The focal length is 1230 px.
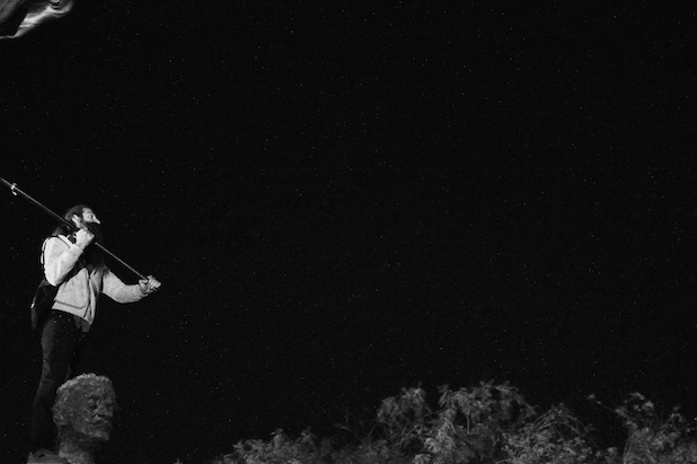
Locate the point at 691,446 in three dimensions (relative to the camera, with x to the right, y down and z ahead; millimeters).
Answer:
(5664, 3532, 20024)

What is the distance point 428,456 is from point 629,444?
12.0 ft

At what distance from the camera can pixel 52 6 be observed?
23.5 feet

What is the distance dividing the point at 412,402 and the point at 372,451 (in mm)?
1068

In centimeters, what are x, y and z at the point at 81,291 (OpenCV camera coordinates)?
(-162, 37, 755)

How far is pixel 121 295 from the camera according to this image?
7.92 m

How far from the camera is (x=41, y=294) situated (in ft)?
24.4

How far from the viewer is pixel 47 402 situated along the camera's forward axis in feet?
22.4

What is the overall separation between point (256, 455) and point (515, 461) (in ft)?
14.6

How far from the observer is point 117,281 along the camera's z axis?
7962mm

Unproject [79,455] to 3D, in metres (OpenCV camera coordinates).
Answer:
(-1.35, 1.12, 6.19)

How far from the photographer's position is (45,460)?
6073 millimetres

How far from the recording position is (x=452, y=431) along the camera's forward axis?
64.7 feet

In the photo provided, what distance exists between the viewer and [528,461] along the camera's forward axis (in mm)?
18522

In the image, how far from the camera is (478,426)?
20085 millimetres

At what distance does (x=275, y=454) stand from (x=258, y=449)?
312 millimetres

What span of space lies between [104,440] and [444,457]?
13.3 metres
